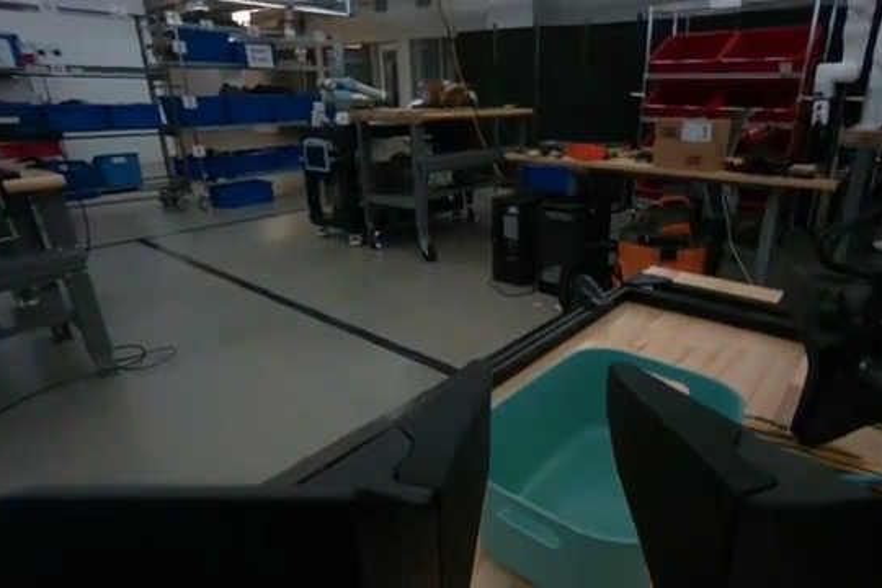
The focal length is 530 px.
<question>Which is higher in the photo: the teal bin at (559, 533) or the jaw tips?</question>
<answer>the jaw tips</answer>
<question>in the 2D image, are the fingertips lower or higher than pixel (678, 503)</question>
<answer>higher</answer>
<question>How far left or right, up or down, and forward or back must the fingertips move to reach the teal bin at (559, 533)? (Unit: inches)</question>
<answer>0.7 in right / 6.9 in down / 5.6 in forward</answer>
